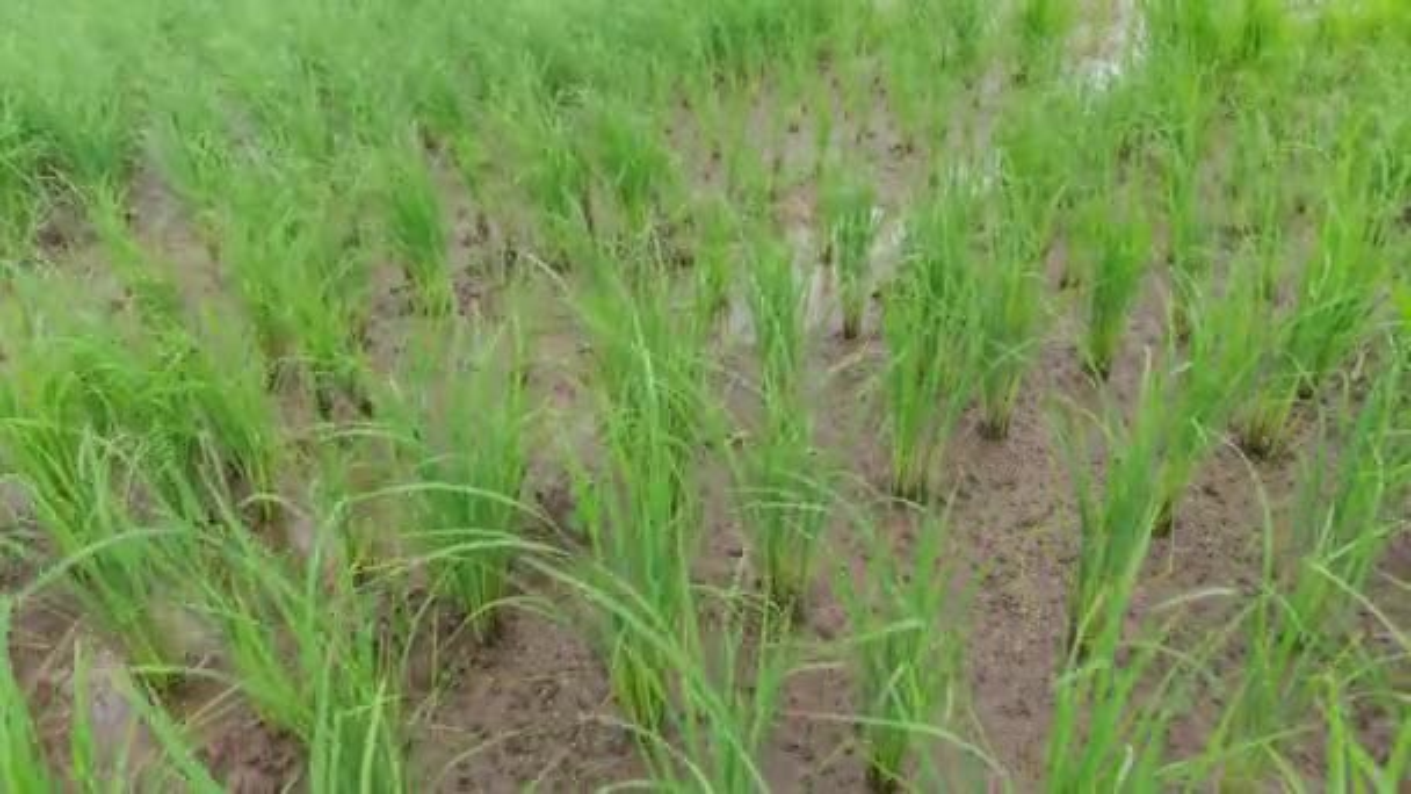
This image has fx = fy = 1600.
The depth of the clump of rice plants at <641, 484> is 1.49 m.
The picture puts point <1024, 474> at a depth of 1.79 m.
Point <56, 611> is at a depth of 1.64 m.
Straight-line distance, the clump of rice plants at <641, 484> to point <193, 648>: 0.50 m.
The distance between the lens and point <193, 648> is 1.61 m.
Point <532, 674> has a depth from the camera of 1.59 m.
